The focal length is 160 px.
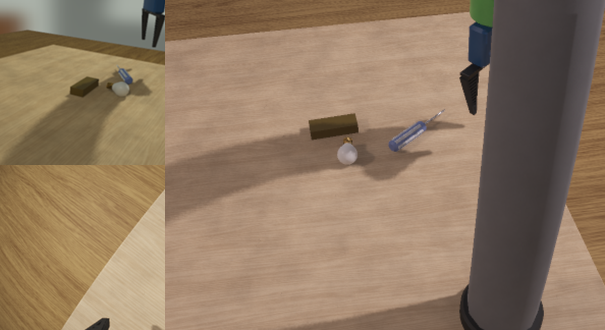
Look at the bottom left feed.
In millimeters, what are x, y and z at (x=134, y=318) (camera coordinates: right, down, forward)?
(63, 91, 176)

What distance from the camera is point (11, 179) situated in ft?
5.266

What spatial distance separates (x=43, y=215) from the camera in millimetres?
1356

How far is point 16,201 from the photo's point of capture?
152.6 cm

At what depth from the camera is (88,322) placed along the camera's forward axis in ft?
0.660

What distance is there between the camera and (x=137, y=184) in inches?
41.24

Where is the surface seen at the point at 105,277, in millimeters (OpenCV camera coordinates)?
(28, 38, 193)

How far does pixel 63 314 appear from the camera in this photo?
1244mm

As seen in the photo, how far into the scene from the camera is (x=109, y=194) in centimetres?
112.8

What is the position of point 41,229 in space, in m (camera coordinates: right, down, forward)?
(-0.365, -0.155, 1.352)

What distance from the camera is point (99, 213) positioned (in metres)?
1.147

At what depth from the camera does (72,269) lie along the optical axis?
1.213 metres
